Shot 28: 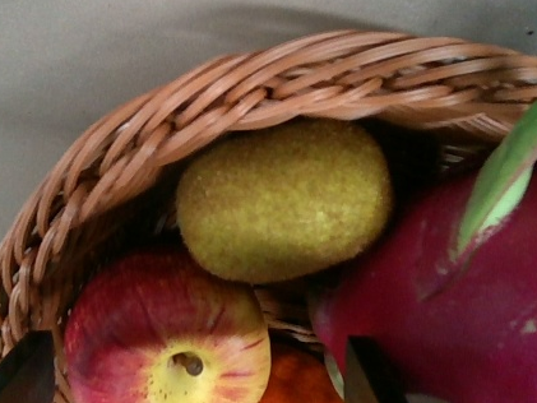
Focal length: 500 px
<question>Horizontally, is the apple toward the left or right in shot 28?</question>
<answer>left</answer>
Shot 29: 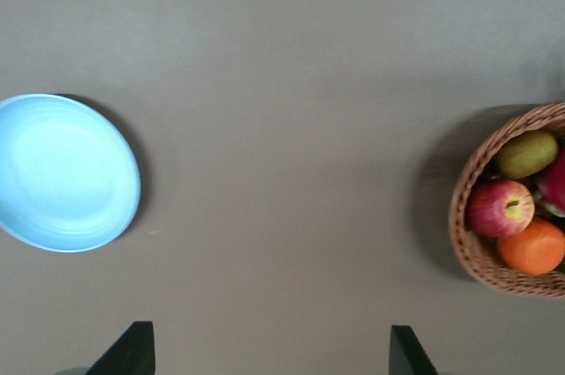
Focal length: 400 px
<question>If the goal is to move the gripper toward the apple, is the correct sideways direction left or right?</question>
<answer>right</answer>
